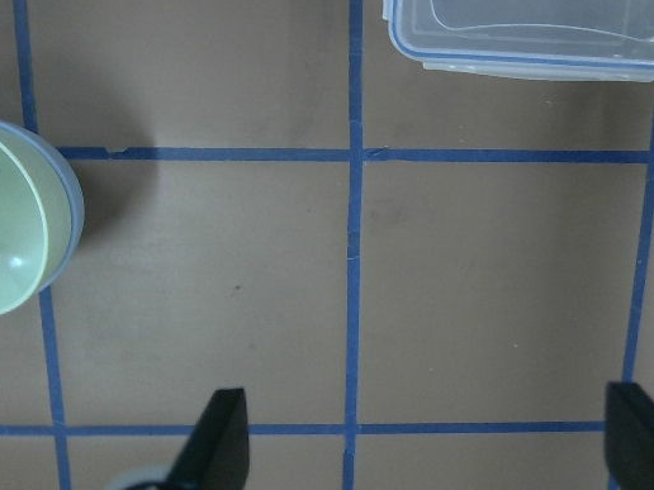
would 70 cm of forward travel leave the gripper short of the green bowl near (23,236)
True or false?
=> false
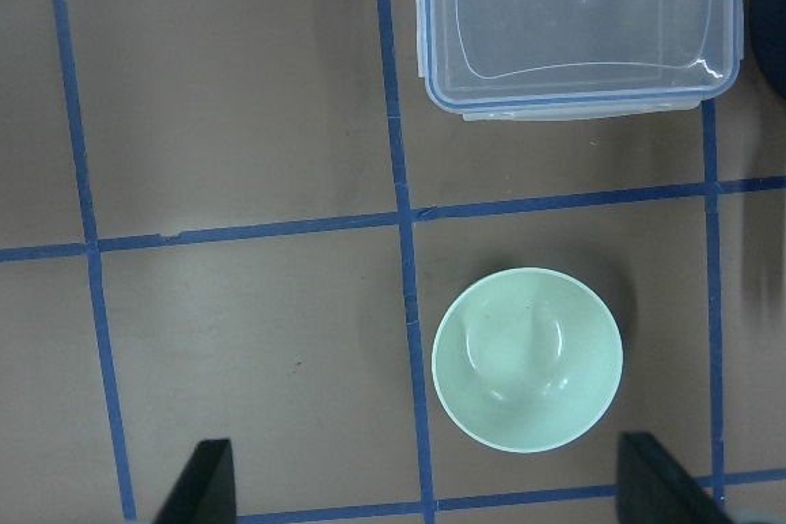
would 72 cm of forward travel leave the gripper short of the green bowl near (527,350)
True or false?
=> false
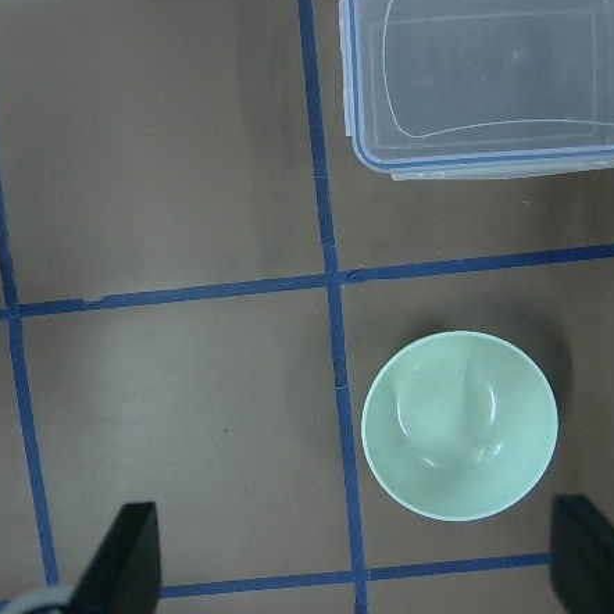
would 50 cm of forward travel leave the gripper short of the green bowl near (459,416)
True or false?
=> false
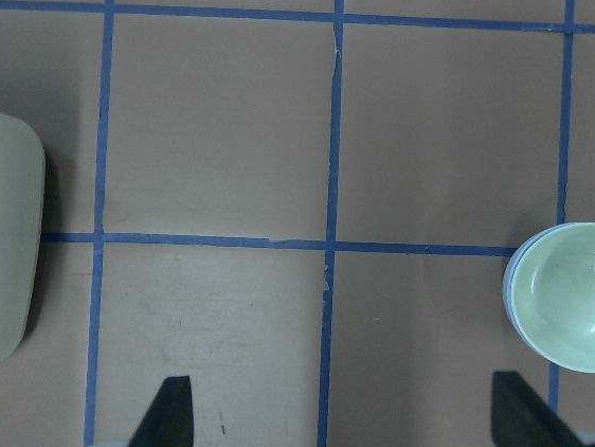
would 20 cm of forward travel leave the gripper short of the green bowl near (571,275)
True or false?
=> true
